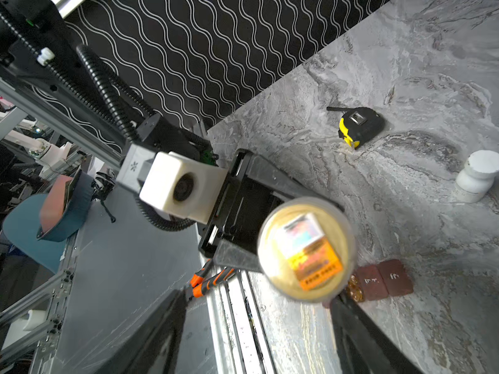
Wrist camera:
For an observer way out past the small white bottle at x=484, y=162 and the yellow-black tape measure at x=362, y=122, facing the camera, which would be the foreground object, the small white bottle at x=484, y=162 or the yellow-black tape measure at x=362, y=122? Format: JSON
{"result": "the yellow-black tape measure"}
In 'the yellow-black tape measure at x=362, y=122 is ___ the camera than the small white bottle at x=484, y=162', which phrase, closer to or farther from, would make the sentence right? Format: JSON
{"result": "farther from"}
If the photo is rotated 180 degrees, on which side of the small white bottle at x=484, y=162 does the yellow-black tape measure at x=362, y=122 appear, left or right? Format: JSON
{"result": "right"}
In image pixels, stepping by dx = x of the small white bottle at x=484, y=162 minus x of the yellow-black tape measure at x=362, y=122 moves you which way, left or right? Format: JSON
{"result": "right"}
